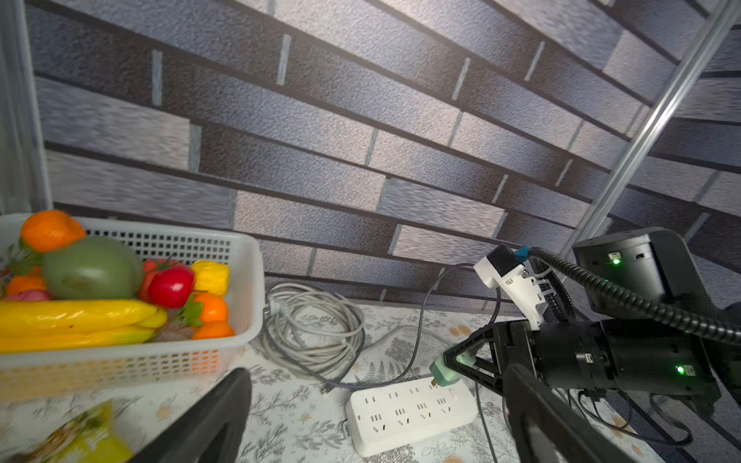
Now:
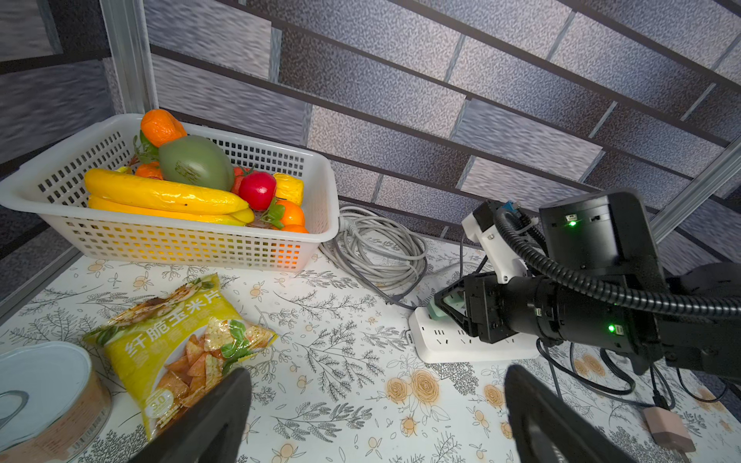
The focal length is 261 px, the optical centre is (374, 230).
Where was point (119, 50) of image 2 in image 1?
[2, 148]
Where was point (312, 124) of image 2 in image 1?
[238, 208]
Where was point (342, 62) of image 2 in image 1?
[266, 152]
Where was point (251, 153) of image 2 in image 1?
[167, 242]
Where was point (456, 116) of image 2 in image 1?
[380, 192]
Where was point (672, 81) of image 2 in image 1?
[542, 158]
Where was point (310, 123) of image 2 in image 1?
[236, 207]
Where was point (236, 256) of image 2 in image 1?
[139, 373]
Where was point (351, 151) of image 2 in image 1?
[281, 230]
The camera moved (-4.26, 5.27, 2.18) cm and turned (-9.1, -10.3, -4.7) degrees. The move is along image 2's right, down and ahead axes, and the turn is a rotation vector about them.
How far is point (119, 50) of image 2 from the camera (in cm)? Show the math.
Same point in image 1: (2, 148)
Lens distortion: small, but non-square pixels can throw off triangulation
Depth ≈ 39.4 cm
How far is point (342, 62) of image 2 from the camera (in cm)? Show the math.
Same point in image 1: (266, 152)
Lens distortion: small, but non-square pixels can throw off triangulation
Depth ≈ 45.9 cm
